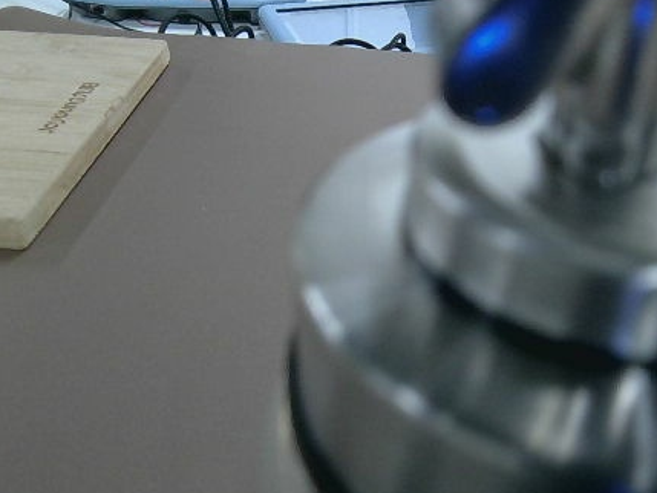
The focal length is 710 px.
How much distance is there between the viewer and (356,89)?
0.49m

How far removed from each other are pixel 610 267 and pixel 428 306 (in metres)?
0.07

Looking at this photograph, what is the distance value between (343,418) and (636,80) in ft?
0.49

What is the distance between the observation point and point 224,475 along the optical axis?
233 mm

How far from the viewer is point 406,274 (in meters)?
0.30

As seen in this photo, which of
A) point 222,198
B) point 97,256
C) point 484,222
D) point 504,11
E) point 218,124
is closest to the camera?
point 504,11

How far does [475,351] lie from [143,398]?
12.2 centimetres

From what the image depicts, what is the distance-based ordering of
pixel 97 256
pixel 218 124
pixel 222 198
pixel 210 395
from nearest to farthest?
1. pixel 210 395
2. pixel 97 256
3. pixel 222 198
4. pixel 218 124

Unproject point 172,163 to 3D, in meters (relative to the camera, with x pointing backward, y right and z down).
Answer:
(-0.407, -0.087, -0.046)

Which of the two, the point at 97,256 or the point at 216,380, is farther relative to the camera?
the point at 97,256

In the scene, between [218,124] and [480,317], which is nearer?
[480,317]

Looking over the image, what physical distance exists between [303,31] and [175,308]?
22.73 inches

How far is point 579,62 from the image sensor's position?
8.62 inches

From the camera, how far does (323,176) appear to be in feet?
1.27

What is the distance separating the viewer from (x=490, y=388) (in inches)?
9.15

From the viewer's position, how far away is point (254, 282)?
31.8cm

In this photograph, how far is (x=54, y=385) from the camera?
0.27 meters

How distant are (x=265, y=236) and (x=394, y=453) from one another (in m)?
0.15

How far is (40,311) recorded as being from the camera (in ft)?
0.99

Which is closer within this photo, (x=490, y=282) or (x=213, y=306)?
(x=490, y=282)

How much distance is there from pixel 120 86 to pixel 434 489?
33.7cm

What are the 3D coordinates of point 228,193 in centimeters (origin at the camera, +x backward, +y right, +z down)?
(-38.0, -5.2, -2.8)

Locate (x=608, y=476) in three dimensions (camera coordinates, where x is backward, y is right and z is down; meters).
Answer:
(-0.190, 0.078, 0.064)
